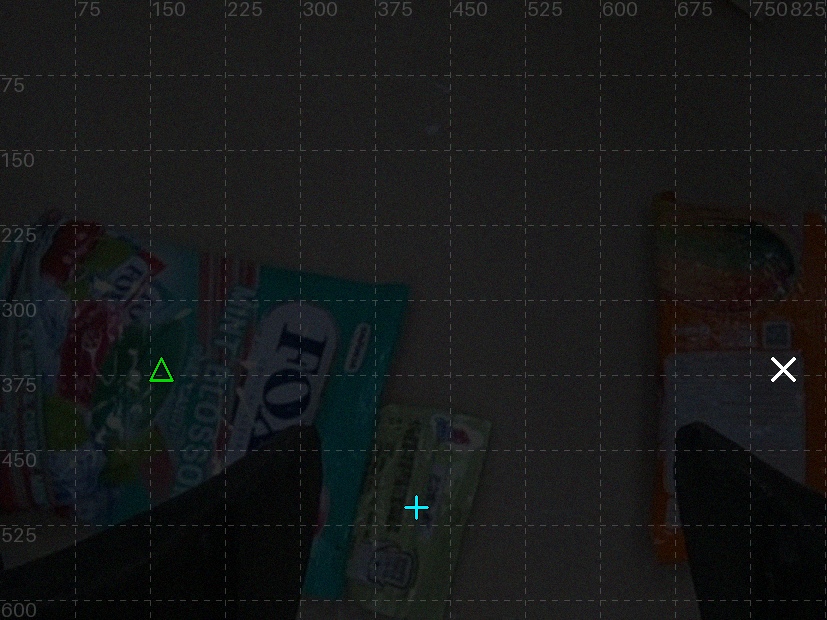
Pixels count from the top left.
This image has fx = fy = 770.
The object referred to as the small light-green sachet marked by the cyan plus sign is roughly 8.9 centimeters long.
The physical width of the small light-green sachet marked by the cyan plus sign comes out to 4.6 centimeters.
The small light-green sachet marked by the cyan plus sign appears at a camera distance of 32.8 centimeters.
